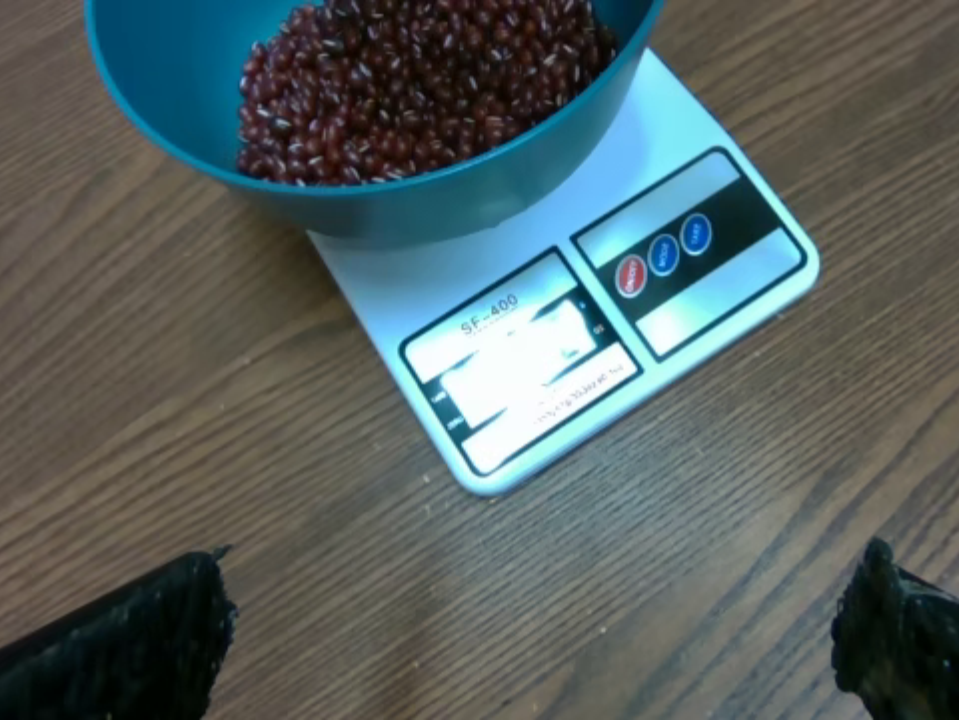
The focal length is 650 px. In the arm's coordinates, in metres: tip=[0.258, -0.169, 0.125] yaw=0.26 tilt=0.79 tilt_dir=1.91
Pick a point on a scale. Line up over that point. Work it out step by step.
Scale: pixel (540, 319)
Going straight down, the gripper lands at: (574, 590)
Gap right in the image ~ -0.010 m
Gap up in the image ~ 0.091 m
Image right, in the arm's axes = (cos(yaw), sin(yaw)) = (cos(0.26), sin(0.26)) = (0.966, 0.257)
Image up, in the arm's axes = (-sin(yaw), cos(yaw)) = (-0.257, 0.966)
Move = gap right * image right + gap up * image up = -0.010 * (0.966, 0.257) + 0.091 * (-0.257, 0.966) = (-0.033, 0.085) m
Goal = tip + move = (0.258, -0.169) + (-0.033, 0.085) = (0.225, -0.084) m
Distance to move = sqrt((-0.033)**2 + 0.085**2) = 0.091 m
Lined up before moving (within 0.02 m)? 0.091 >= 0.02, so no
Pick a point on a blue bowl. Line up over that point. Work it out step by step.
Blue bowl: pixel (168, 43)
Going straight down, the gripper lands at: (574, 590)
Gap right in the image ~ -0.119 m
Gap up in the image ~ 0.157 m
Image right, in the arm's axes = (cos(yaw), sin(yaw)) = (cos(0.26), sin(0.26)) = (0.966, 0.257)
Image up, in the arm's axes = (-sin(yaw), cos(yaw)) = (-0.257, 0.966)
Move = gap right * image right + gap up * image up = -0.119 * (0.966, 0.257) + 0.157 * (-0.257, 0.966) = (-0.155, 0.121) m
Goal = tip + move = (0.258, -0.169) + (-0.155, 0.121) = (0.103, -0.048) m
Distance to move = sqrt((-0.155)**2 + 0.121**2) = 0.197 m
Lined up before moving (within 0.02 m)? 0.197 >= 0.02, so no
